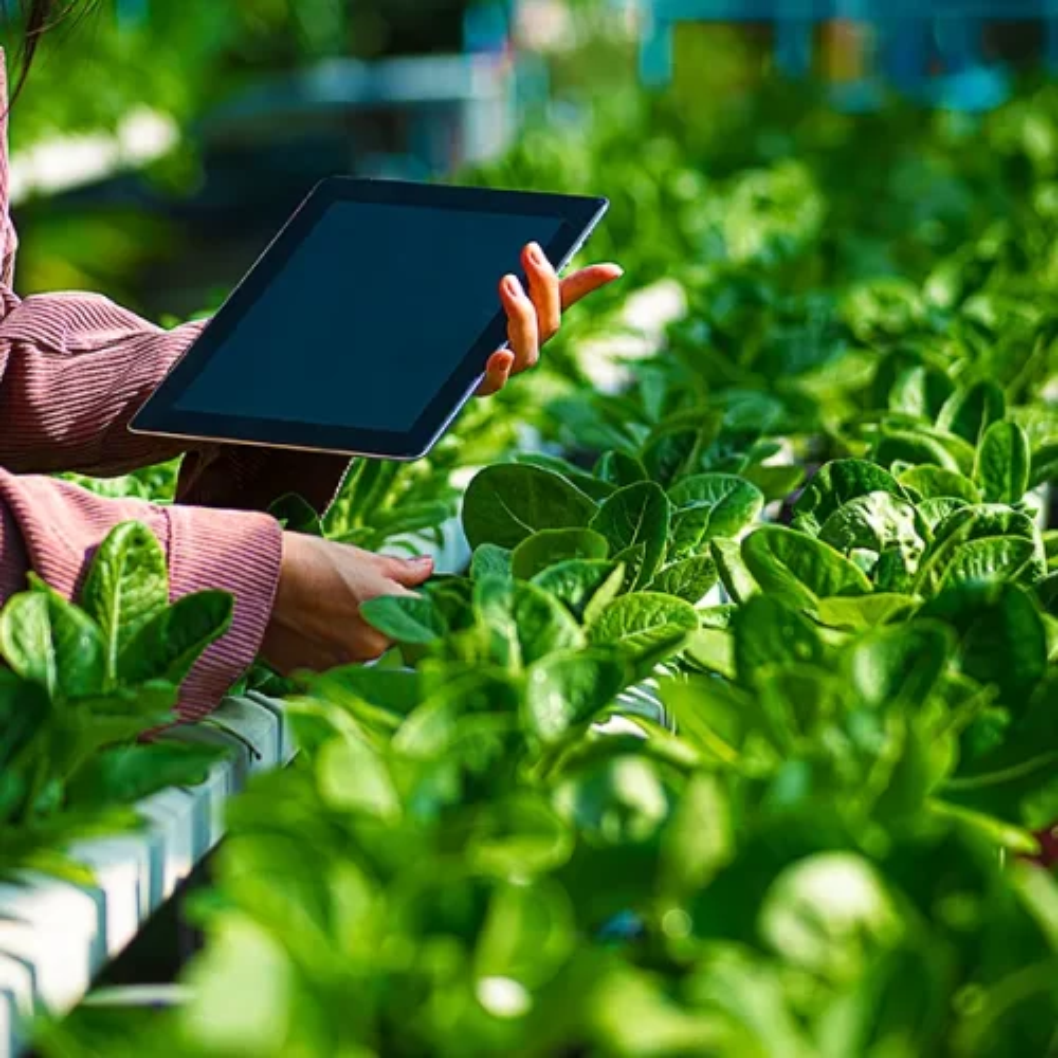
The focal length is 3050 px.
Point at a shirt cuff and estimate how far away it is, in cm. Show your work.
Location: (231, 572)
Endpoints: (210, 712), (229, 511)
Size in the image = √((229 - 210)² + (712 - 511)²) = 202 px
Actual size ≈ 10.6 cm
Depth = focal length · actual size / size in the image = 3050 · 10.6 / 202 = 160.0 cm
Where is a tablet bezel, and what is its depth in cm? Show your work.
Location: (286, 248)
Endpoints: (134, 430), (604, 202)
Size in the image = √((604 - 134)² + (430 - 202)²) = 522 px
Actual size ≈ 29.8 cm
Depth = focal length · actual size / size in the image = 3050 · 29.8 / 522 = 174.1 cm
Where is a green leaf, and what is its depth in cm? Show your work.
Location: (125, 587)
Endpoints: (108, 678), (138, 523)
Size in the image = √((138 - 108)² + (678 - 523)²) = 158 px
Actual size ≈ 8.1 cm
Depth = focal length · actual size / size in the image = 3050 · 8.1 / 158 = 156.4 cm
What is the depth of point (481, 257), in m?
1.80
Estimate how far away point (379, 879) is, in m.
1.31
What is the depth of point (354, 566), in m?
1.63
